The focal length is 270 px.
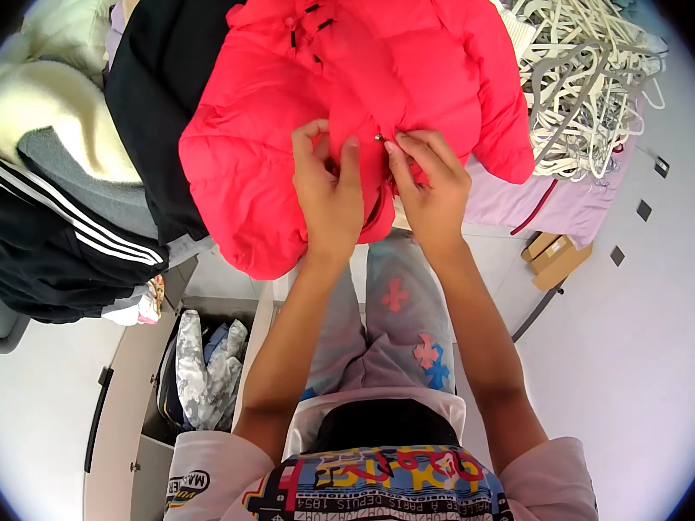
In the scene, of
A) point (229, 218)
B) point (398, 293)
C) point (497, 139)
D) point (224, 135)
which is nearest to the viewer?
point (224, 135)

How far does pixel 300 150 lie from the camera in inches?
8.95

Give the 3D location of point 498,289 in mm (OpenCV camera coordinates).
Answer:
(1120, 203, 1748)

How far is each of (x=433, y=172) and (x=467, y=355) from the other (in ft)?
0.763

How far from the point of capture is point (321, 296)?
26.9 centimetres

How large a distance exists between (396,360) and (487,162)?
1.484ft

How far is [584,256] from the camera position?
1256mm

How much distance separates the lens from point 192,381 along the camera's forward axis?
4.036 ft

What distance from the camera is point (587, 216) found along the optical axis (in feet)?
2.193

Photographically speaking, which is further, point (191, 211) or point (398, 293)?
point (398, 293)

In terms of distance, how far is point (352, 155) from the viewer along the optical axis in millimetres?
242

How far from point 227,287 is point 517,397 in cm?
179.3

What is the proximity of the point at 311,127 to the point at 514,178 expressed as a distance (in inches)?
18.97

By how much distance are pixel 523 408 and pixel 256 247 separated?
1.471ft

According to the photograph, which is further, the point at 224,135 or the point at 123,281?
the point at 123,281

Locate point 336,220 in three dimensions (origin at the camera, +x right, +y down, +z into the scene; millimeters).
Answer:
(-10, -37, 243)

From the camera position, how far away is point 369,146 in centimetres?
26.0

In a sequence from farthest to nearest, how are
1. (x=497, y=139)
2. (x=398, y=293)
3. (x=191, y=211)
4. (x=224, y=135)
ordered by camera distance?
(x=398, y=293) > (x=497, y=139) > (x=191, y=211) > (x=224, y=135)

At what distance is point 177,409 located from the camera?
118.4cm

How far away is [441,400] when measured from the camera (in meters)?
0.395

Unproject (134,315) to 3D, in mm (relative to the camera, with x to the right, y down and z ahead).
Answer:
(-944, 235, 888)

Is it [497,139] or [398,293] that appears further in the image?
[398,293]

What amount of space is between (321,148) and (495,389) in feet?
1.152
